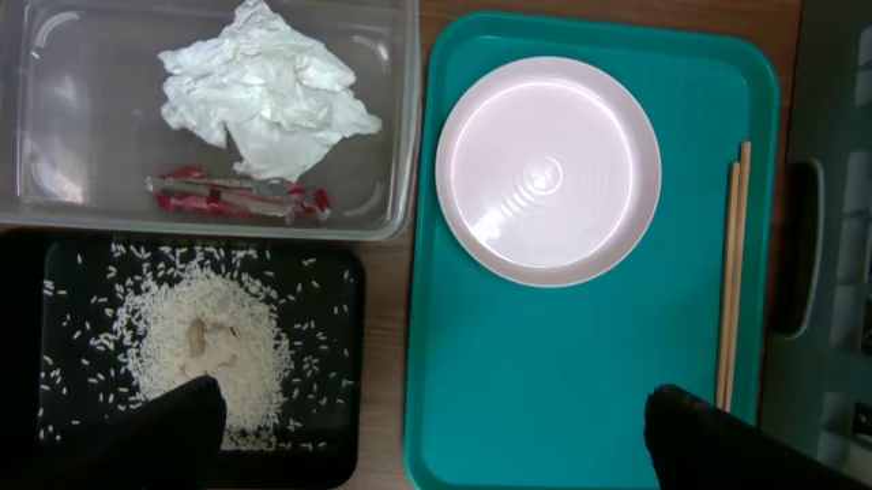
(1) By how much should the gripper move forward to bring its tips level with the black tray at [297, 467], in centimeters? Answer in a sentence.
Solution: Moving straight along its axis, the tool tip reaches the level of the black tray at [297, 467] after 17.6 centimeters.
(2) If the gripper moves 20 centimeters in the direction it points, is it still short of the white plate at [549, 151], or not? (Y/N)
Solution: Y
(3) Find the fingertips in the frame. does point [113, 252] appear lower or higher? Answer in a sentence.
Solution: In the frame, point [113, 252] appears higher than the fingertips.
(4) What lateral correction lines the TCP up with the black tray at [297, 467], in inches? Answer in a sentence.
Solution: The side offset from the fingertips to the black tray at [297, 467] works out to 4.5 inches to the left.
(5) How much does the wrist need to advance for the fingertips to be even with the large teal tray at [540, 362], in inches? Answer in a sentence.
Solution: The forward distance from the fingertips along the tool axis to the large teal tray at [540, 362] is 9.0 inches.
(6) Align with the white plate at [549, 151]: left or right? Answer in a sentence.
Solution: Relative to my fingers, the white plate at [549, 151] is on my right.
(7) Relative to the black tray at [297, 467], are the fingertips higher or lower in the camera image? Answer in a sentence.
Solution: In the camera image, the fingertips appear higher than the black tray at [297, 467].
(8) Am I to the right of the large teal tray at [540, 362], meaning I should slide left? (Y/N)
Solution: N
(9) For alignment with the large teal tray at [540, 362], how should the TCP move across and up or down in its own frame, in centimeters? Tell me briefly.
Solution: It's 8.9 centimeters to the right and 18.6 centimeters down.
